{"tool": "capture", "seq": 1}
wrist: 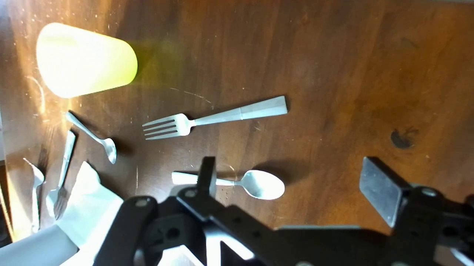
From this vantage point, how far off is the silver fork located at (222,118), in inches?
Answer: It's about 12.5 in away.
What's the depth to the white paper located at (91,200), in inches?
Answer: It's 18.2 in away.
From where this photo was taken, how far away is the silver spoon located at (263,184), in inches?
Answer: Close to 12.2 in.
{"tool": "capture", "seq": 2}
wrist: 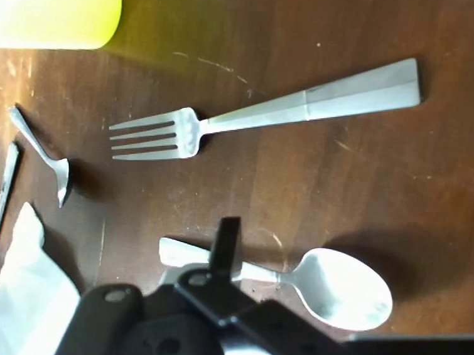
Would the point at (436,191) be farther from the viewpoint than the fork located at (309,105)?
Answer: No
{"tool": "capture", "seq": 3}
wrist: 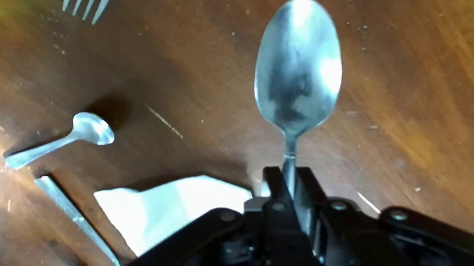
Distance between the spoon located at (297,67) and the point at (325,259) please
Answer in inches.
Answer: About 3.0 in apart.
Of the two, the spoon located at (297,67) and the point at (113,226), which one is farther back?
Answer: That's the point at (113,226).
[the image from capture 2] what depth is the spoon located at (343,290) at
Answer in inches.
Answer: It's 8.0 in away.
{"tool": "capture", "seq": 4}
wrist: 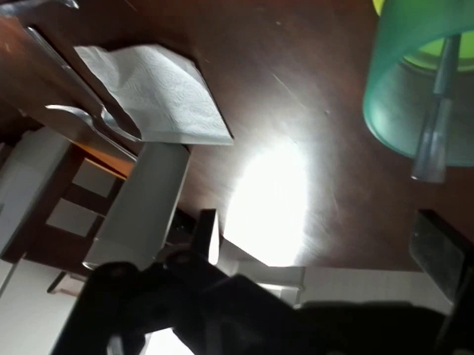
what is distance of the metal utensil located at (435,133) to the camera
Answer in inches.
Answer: 7.5 in or so.
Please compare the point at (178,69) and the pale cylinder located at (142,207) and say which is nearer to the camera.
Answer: It looks like the point at (178,69) is nearer.
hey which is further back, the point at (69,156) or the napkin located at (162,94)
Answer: The point at (69,156), by depth.
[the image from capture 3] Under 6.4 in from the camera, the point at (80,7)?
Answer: No
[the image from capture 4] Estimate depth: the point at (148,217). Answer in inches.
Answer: I'd estimate 19.5 in.
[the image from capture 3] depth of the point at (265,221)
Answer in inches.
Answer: 4.6 in from the camera.
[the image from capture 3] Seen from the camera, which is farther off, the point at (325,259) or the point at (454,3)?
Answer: The point at (454,3) is further away.
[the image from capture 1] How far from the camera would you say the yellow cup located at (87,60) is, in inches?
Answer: Approximately 11.2 in.
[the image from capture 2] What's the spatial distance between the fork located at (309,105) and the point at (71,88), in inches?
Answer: I'd say 8.3 in.
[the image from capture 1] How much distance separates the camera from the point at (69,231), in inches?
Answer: Its depth is about 19.9 in.
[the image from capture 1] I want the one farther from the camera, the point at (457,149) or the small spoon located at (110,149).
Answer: Looks like the small spoon located at (110,149).
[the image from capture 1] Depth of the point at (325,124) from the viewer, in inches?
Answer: About 10.6 in.
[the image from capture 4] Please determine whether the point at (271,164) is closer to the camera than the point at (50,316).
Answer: Yes
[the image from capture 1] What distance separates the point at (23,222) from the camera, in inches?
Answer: 23.2 in, roughly.
